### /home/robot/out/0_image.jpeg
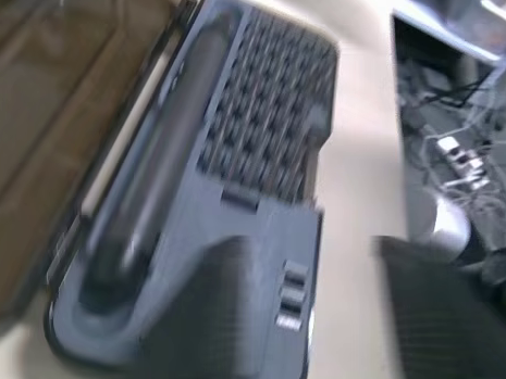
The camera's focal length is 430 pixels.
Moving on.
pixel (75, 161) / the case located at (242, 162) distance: 6.3 cm.
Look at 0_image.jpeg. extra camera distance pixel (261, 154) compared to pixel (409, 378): 9.8 cm.
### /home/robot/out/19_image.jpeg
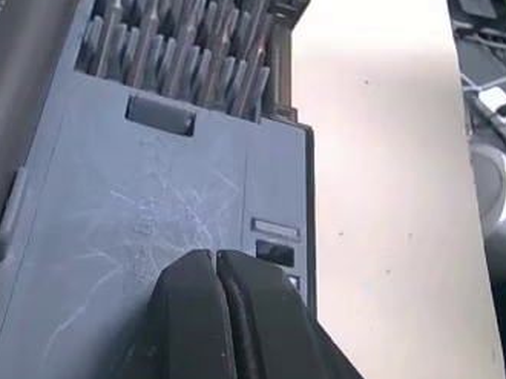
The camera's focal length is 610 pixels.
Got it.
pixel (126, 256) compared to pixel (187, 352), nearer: Pixel (187, 352).
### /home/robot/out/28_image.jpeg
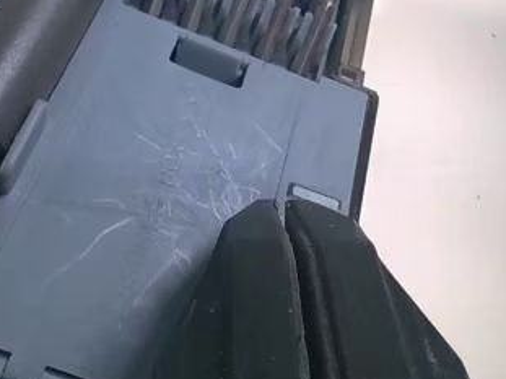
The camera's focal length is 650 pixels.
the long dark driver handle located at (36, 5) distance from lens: 10.8 cm.
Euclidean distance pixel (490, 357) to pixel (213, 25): 8.6 cm.
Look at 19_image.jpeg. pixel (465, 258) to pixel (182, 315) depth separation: 8.9 cm.
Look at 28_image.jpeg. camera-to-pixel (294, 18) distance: 13.6 cm.
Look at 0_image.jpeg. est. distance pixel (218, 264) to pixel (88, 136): 9.6 cm.
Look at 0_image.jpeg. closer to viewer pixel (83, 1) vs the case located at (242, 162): The case located at (242, 162).
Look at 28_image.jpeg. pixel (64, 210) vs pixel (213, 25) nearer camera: Pixel (64, 210).
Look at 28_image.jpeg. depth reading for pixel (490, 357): 12.7 cm.
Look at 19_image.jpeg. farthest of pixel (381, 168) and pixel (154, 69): Pixel (381, 168).
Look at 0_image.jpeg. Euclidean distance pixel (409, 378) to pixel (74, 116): 15.2 cm.
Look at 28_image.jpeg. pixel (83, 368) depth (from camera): 8.8 cm.
